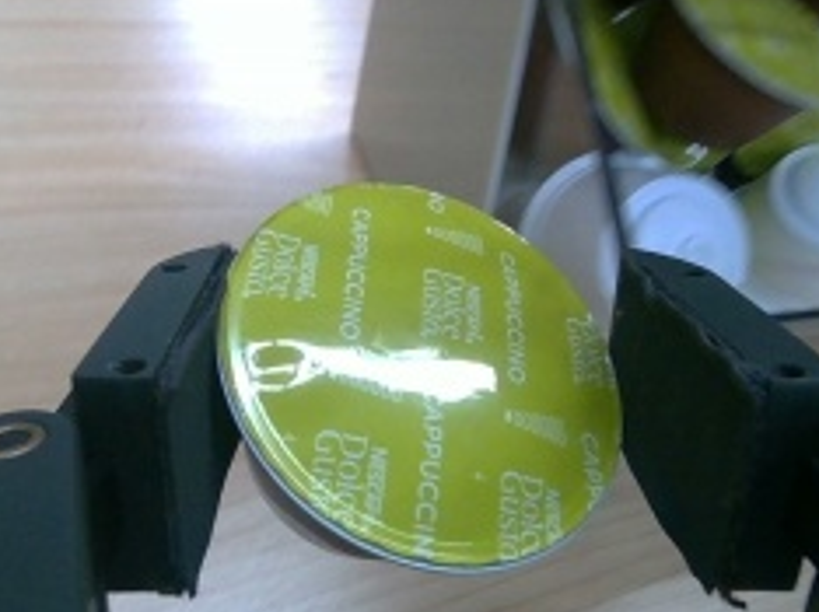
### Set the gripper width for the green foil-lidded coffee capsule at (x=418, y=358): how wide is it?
approx. 4.7 cm

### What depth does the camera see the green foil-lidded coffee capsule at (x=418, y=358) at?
approx. 8.2 cm

